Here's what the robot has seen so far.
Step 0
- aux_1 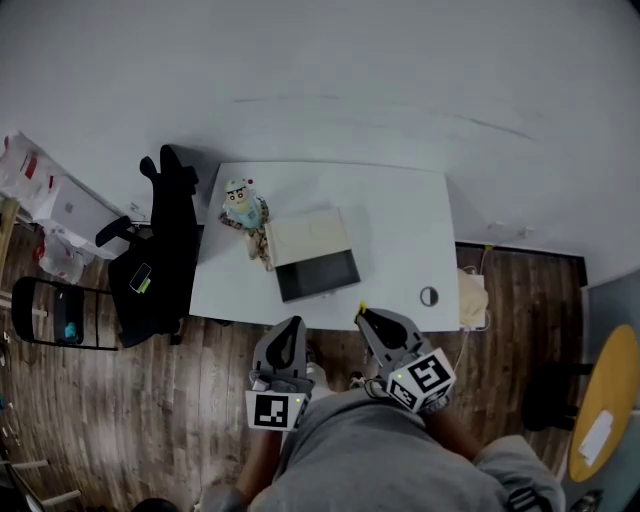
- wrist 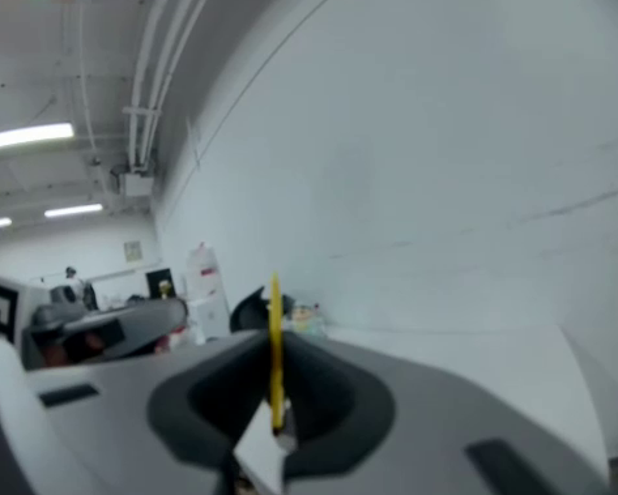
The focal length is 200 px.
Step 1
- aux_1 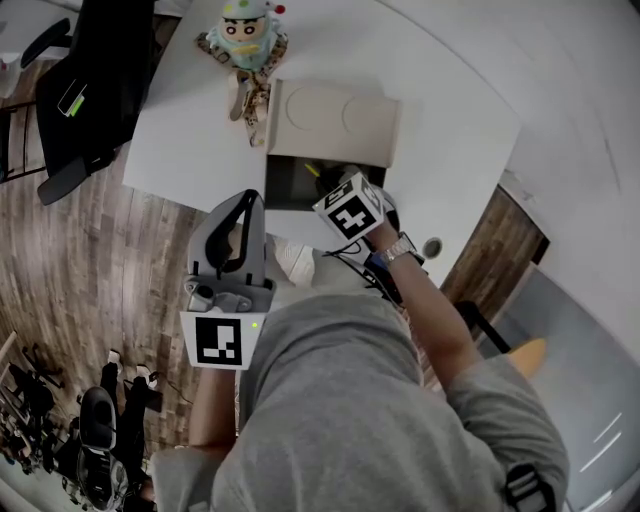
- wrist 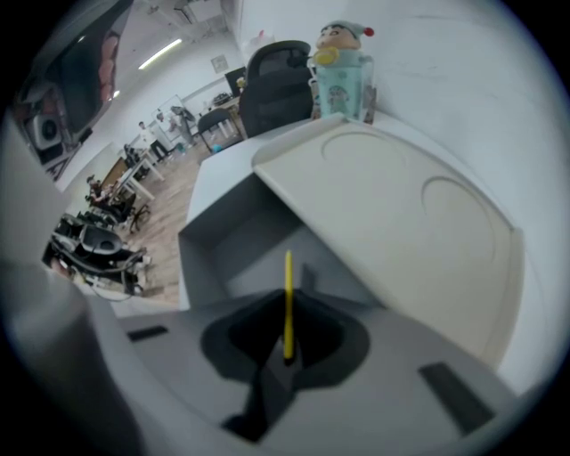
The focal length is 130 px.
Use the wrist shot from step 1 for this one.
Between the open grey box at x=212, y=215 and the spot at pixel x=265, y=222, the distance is 0.06 m.
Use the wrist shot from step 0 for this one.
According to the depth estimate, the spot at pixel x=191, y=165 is 1.80 m from the camera.
